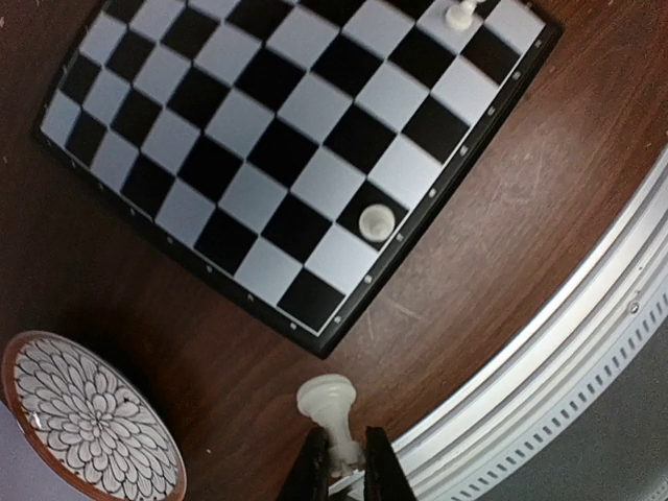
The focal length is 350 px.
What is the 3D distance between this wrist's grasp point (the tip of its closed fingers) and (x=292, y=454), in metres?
0.204

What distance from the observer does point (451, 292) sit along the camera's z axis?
8.97 inches

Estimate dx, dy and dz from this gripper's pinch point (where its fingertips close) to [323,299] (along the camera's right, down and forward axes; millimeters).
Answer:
(-13, -30, 118)

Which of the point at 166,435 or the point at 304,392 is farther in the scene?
the point at 166,435

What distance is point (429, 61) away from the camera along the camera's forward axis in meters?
0.178

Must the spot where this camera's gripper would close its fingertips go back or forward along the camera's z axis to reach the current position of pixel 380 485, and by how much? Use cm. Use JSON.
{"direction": "back", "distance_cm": 3.0}

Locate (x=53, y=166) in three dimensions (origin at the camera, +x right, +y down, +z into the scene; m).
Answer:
(-0.225, -0.073, 0.202)

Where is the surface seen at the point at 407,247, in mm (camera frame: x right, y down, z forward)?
(38, -8, 204)

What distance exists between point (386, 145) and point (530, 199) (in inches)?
4.24

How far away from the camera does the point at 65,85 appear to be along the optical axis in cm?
17.4

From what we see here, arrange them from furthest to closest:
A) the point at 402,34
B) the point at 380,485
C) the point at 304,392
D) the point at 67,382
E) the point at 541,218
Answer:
the point at 67,382 > the point at 541,218 > the point at 402,34 > the point at 304,392 > the point at 380,485

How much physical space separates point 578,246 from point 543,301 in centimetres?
4.9

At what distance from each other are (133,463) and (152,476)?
25 mm

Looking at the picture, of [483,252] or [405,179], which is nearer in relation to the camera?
[405,179]

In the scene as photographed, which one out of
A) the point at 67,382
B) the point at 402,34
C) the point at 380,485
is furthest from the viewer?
the point at 67,382

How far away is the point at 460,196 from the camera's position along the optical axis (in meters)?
0.213

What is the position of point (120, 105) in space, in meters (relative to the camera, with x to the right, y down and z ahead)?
(-0.143, -0.100, 0.180)

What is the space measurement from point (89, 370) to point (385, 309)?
248 mm

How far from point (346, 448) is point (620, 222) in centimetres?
26.5

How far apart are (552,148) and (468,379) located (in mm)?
179

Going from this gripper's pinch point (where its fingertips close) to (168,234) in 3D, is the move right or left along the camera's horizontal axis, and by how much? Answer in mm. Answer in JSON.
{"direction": "left", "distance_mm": 110}

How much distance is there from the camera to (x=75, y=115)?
18.0 cm

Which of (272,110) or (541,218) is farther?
(541,218)

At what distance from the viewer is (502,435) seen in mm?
255

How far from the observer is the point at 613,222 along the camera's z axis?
0.216 meters

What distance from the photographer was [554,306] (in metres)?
0.231

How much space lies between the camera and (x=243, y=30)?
172 millimetres
